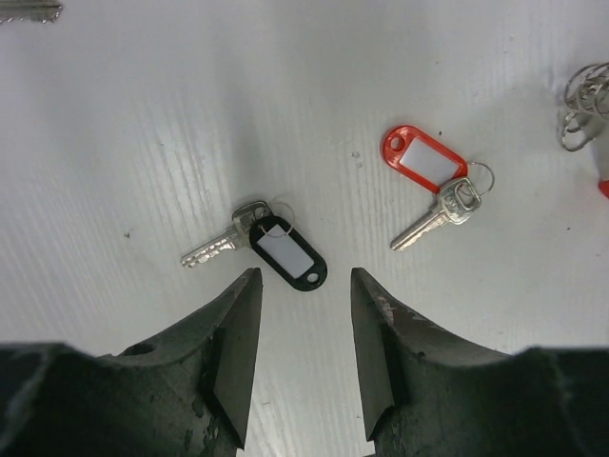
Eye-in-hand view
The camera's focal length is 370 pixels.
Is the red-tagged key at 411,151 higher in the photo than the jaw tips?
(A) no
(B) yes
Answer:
B
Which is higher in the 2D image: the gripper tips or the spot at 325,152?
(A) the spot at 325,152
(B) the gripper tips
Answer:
A
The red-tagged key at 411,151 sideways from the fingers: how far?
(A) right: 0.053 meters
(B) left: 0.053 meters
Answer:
A
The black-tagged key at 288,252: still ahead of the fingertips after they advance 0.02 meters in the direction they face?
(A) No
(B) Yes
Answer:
B
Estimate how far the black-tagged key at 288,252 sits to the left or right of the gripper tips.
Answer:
Left: 0.008 meters
